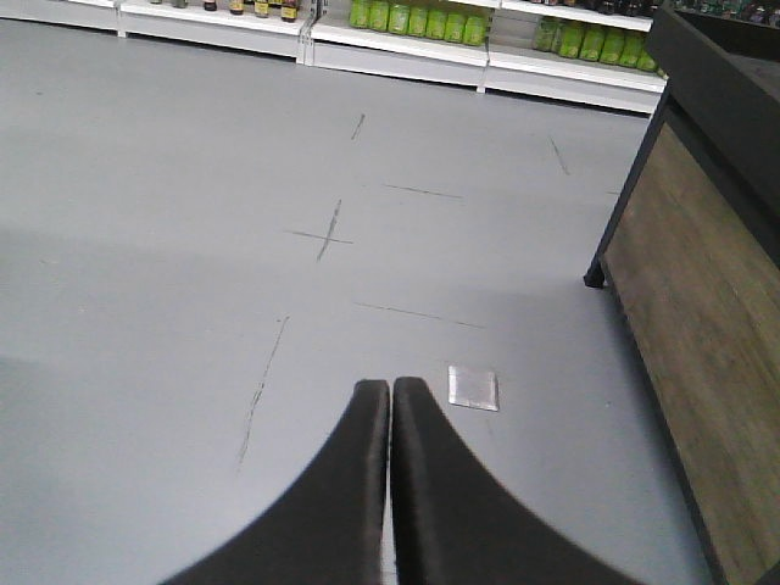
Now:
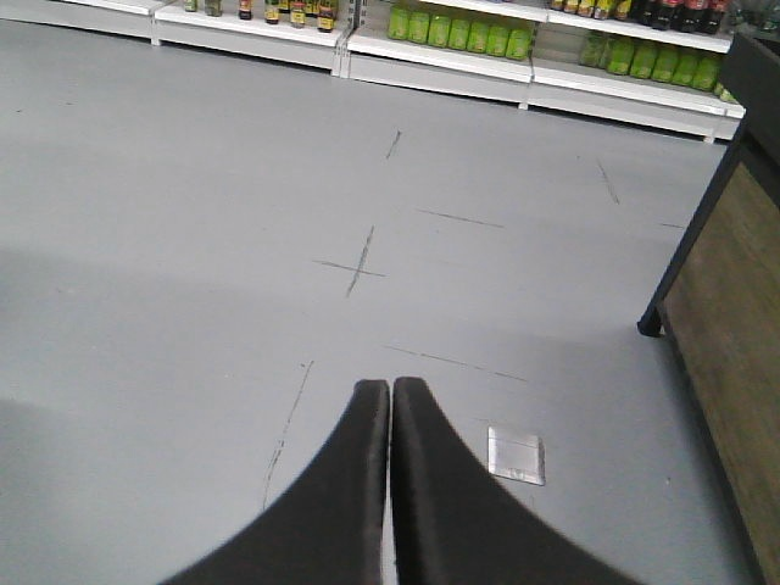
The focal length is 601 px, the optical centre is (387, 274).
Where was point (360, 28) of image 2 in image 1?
[322, 17]
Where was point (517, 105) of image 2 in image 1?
[475, 88]
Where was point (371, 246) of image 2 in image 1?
[339, 217]
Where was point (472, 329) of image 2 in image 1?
[434, 286]
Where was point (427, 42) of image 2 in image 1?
[387, 29]
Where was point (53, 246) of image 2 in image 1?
[35, 222]
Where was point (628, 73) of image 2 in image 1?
[578, 56]
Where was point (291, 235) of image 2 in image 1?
[263, 209]
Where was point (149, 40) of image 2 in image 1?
[115, 32]
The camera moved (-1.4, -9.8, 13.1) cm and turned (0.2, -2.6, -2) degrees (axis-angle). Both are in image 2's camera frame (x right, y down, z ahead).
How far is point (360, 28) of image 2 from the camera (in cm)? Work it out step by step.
In image 1: (322, 17)
Lens distortion: small
Without the rotation = (322, 17) rotated by (-0.2, 2.6, 2) degrees = (358, 19)
Parallax in y = 19 - 28 = -9 px, too small to triangulate
Depth ≈ 321.7 cm
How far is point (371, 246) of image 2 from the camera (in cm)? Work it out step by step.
In image 1: (339, 217)
Lens distortion: small
Without the rotation = (339, 217) rotated by (-0.2, 2.6, 2) degrees = (368, 218)
Parallax in y = 218 - 246 = -28 px
Pixels from centre = 218 - 274 = -56 px
Depth = (focal length * move down - pixels from centre * move ahead) / parallax = (601 * (-9.8) - (-56) * 13.1) / (-28) = (-5889.8 - (-733.6)) / (-28) = -5156.2 / (-28) = 184.2 cm
